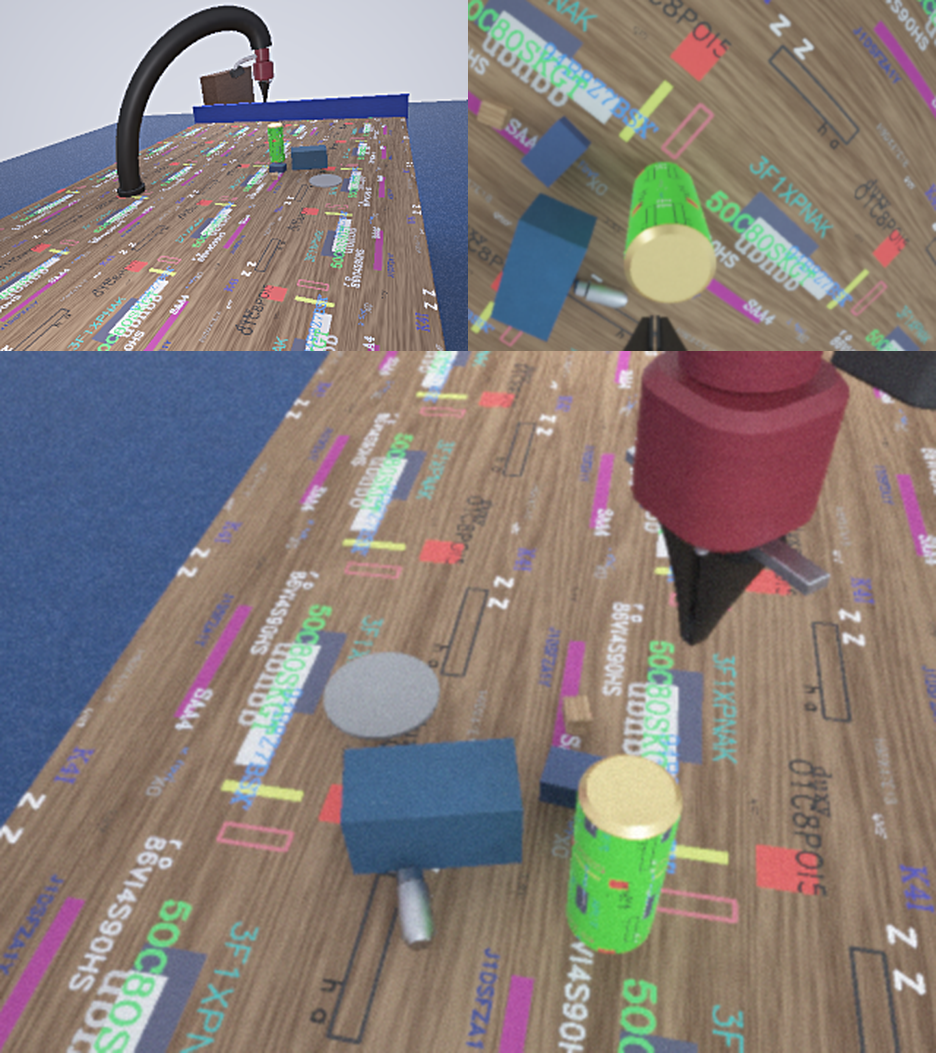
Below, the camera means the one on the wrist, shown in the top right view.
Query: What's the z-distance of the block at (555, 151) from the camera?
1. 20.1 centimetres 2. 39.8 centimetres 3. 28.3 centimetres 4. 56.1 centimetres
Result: 3
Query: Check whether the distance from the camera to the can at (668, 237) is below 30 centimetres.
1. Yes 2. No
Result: 1
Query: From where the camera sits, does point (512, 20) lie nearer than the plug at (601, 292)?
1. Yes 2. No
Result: 1
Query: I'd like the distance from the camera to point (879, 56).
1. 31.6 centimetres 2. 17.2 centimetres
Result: 1
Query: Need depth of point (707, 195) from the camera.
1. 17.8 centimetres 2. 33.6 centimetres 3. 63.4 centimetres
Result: 2
